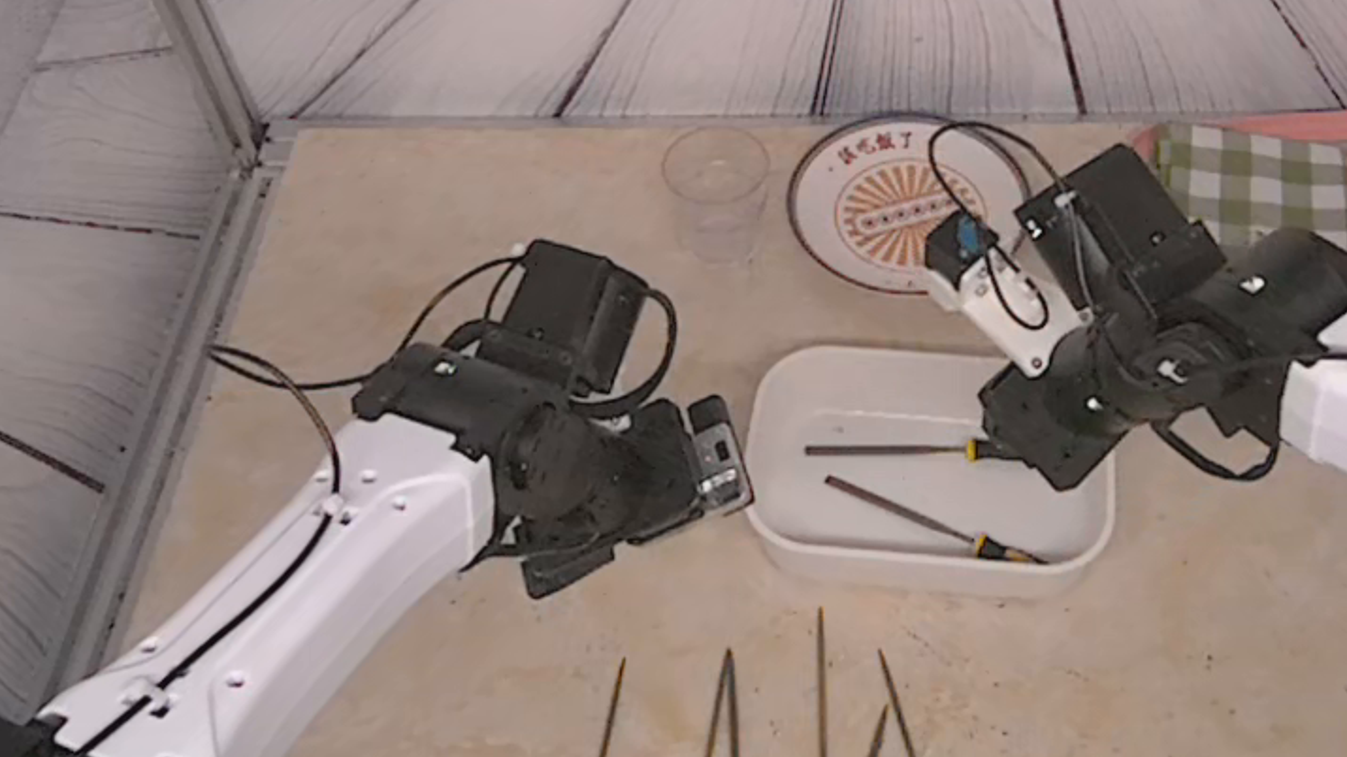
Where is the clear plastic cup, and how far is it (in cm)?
(714, 179), 114.9 cm
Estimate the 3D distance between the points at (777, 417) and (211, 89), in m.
0.592
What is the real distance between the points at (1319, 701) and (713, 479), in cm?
43.2
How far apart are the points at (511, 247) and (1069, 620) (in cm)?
53.2
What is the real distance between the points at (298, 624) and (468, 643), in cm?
46.8
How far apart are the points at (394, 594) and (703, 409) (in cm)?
27.2
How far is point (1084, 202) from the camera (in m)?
0.647
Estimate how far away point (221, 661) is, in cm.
47.3
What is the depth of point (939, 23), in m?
1.193
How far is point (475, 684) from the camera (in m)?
0.917
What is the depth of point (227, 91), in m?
1.219
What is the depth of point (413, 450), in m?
0.572
